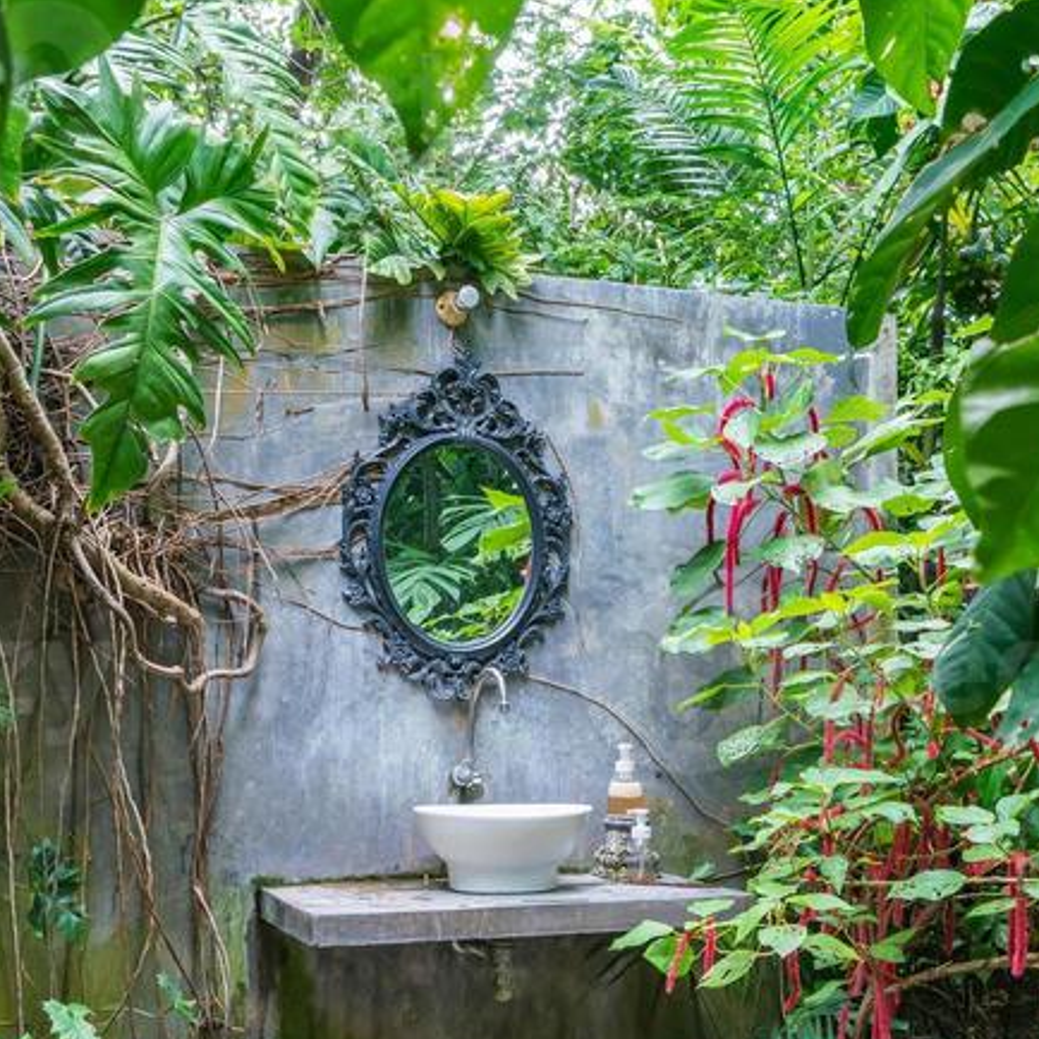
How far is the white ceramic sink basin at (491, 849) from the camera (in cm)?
322.3
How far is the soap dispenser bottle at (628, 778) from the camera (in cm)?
357.2
